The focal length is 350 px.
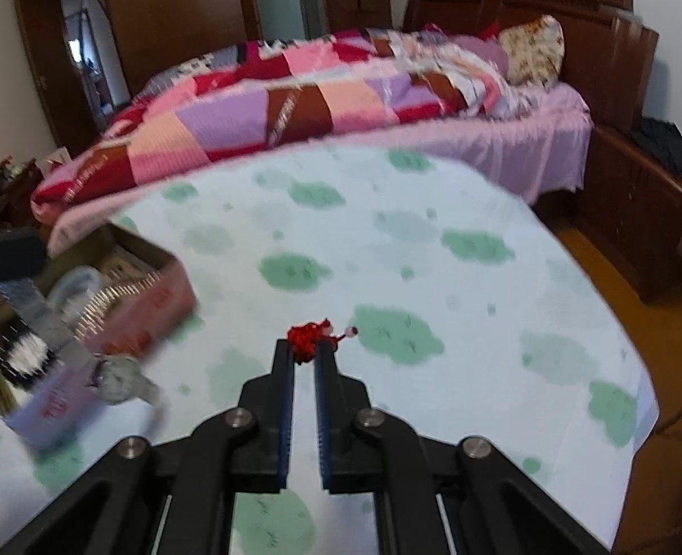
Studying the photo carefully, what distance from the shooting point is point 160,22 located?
2.150m

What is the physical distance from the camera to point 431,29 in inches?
70.25

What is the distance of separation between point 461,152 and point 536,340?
84.7cm

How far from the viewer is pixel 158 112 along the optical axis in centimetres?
92.8

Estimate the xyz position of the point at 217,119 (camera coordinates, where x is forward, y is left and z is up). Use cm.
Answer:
(81.3, 32.2, 42.2)

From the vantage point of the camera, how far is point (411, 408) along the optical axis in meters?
0.204

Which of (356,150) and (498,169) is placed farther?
(498,169)

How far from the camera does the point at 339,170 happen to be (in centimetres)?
42.1

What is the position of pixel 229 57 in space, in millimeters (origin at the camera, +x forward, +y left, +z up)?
(1643, 615, 1281)

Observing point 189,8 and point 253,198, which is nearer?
point 253,198

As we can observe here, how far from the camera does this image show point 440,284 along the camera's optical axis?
0.276m

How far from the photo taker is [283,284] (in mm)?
293

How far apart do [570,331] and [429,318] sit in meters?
0.117

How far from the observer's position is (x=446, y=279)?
279 millimetres

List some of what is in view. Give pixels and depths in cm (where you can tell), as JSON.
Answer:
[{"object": "tin", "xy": [152, 301], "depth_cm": 23.9}, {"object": "red knotted cord charm", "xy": [311, 334]}]

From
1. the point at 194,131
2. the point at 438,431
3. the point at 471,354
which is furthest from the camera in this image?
the point at 194,131

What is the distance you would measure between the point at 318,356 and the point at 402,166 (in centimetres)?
35.2

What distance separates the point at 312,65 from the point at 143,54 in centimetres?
245.4
